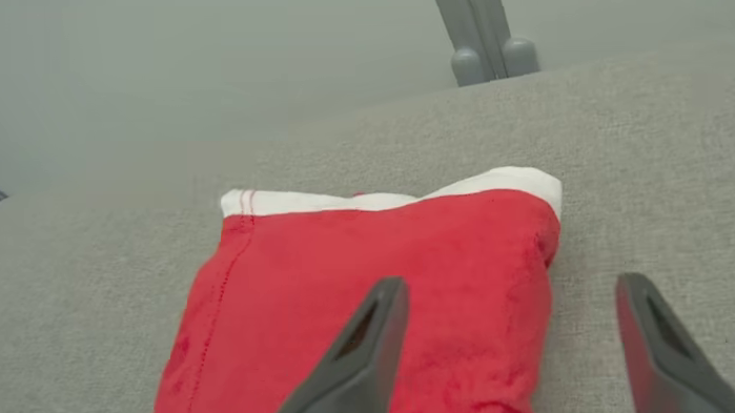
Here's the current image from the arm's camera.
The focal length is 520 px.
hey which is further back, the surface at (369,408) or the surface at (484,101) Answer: surface at (484,101)
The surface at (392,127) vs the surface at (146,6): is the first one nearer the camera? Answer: yes
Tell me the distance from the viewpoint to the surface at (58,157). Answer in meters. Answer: 1.043
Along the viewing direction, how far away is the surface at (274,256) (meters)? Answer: 0.245
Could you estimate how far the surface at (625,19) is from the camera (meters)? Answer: 0.565
